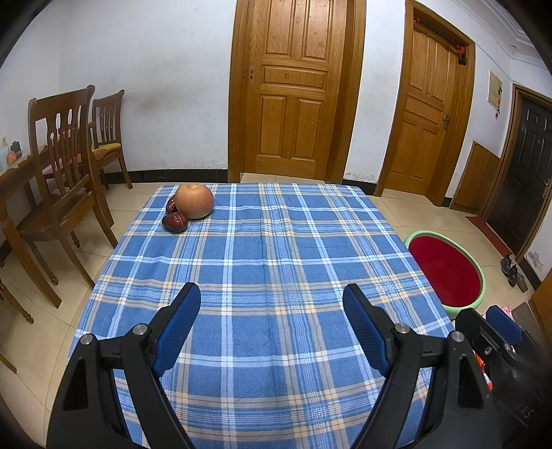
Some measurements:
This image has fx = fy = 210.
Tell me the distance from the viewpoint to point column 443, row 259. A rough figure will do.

Roughly 45 centimetres.

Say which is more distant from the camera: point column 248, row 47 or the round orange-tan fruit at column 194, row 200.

Point column 248, row 47.

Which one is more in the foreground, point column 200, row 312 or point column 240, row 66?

Point column 200, row 312.

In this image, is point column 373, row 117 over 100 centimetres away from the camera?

Yes.

